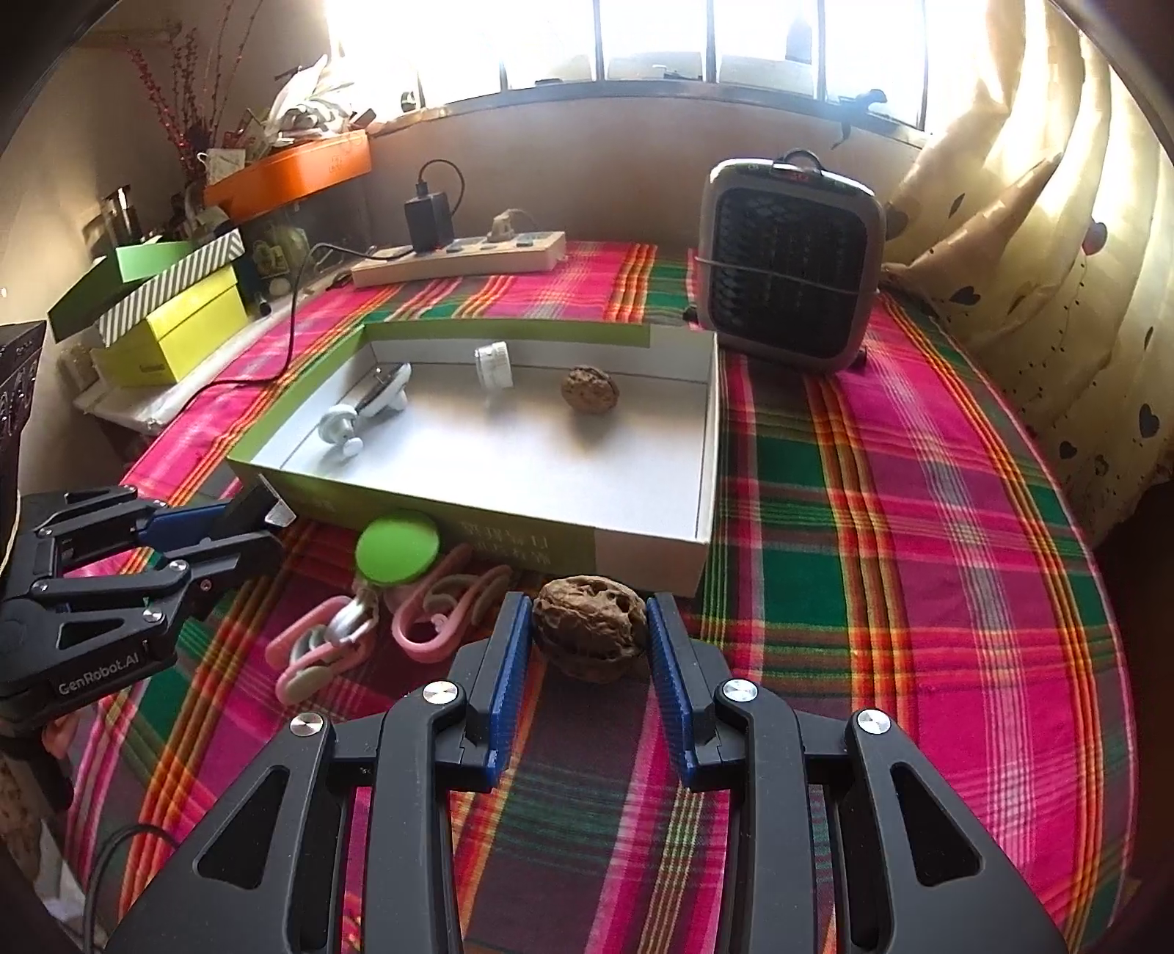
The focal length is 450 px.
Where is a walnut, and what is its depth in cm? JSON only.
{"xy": [588, 621], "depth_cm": 10.6}
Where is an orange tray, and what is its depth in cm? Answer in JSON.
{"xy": [291, 173], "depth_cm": 37.7}
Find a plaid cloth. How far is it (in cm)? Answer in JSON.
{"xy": [899, 558], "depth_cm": 16.5}
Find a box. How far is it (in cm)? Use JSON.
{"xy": [548, 488], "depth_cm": 20.4}
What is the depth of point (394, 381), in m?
0.238
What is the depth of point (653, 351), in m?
0.246
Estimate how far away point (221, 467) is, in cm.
23.9
